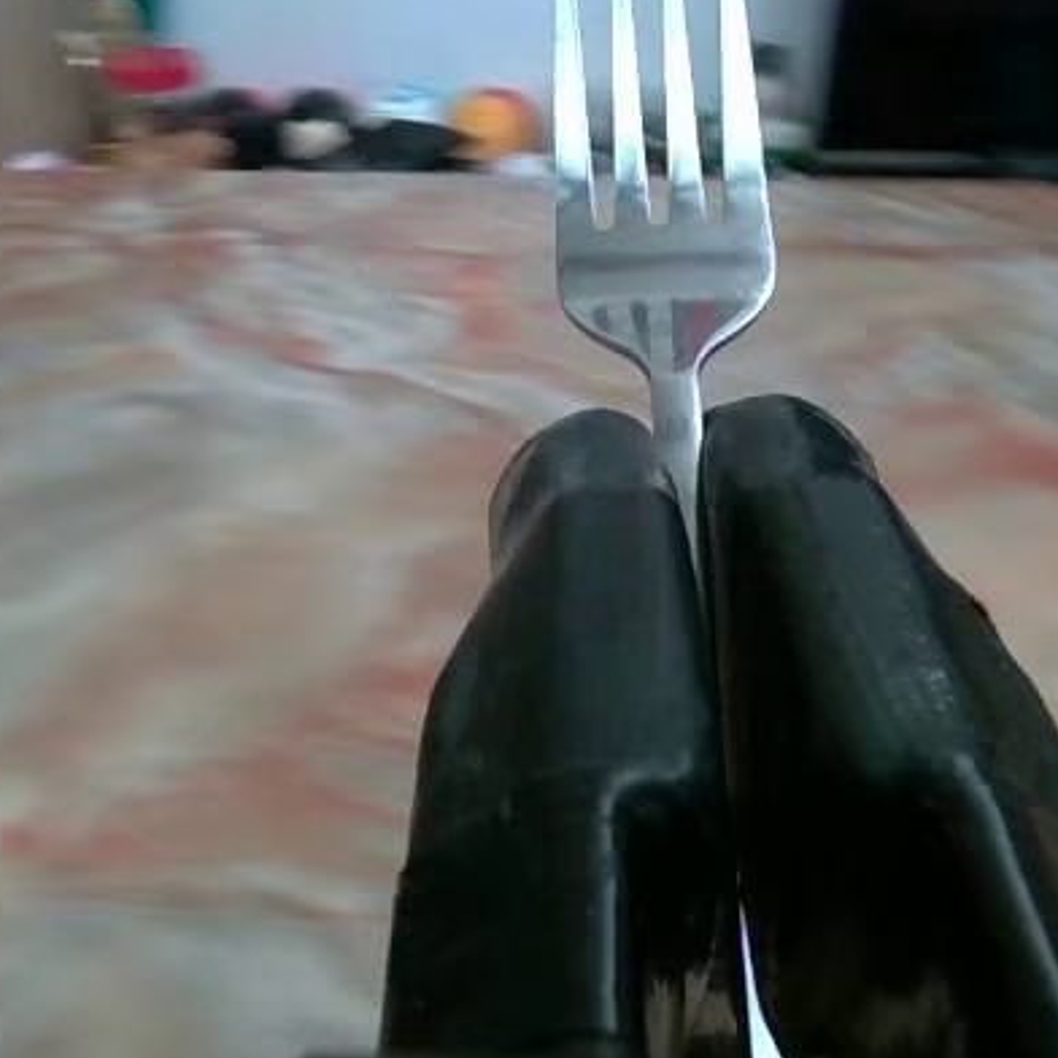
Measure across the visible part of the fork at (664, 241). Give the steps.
True span ~ 2.4 cm
Opposite edges: (556, 244), (772, 239)
Span in the image = sqrt((772 - 556)**2 + (244 - 239)**2) = 216 px
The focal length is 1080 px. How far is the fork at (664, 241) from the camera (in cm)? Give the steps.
Depth = focal length * true span / span in the image = 1080 * 2.4 / 216 = 12.0 cm
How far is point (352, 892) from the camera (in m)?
0.232
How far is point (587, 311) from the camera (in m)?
0.116
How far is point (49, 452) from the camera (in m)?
0.406
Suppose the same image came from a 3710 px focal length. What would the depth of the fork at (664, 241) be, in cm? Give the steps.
Depth = focal length * true span / span in the image = 3710 * 2.4 / 216 = 41.2 cm
